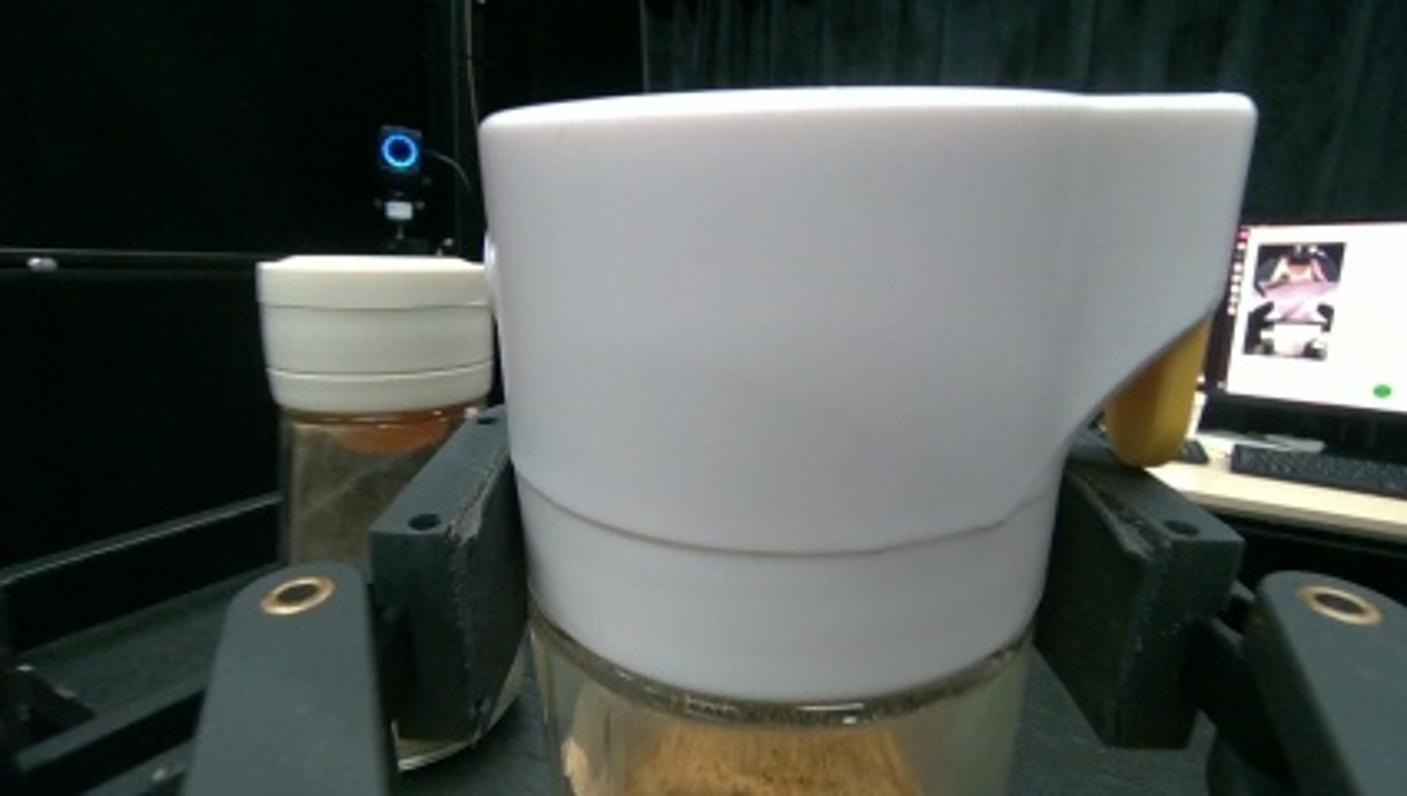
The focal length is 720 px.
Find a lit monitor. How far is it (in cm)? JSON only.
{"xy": [1319, 313], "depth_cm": 154.0}
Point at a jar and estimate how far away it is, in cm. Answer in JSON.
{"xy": [798, 383], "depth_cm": 5.4}
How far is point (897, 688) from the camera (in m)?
0.066
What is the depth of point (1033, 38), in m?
2.366
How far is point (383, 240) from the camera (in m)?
1.171
